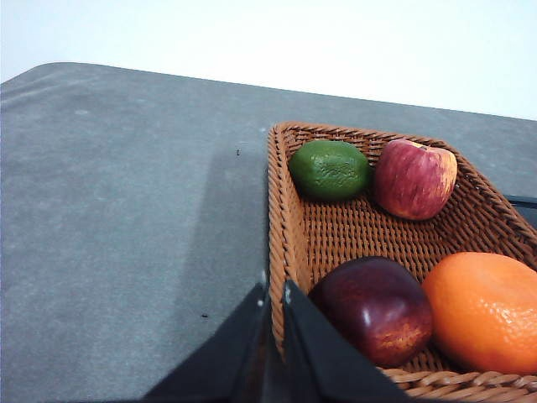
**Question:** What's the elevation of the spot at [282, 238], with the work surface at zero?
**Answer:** 2.6 inches

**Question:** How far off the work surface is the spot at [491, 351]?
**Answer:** 2.0 inches

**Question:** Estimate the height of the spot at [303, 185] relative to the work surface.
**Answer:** 1.4 inches

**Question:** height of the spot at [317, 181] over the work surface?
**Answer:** 1.7 inches

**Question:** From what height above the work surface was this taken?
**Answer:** 8.2 inches

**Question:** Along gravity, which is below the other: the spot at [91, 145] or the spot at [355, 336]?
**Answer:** the spot at [91, 145]

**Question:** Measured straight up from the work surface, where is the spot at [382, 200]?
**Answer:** 1.3 inches

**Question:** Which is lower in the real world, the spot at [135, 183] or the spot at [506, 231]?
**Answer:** the spot at [135, 183]

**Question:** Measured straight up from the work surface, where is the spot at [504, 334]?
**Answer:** 2.4 inches

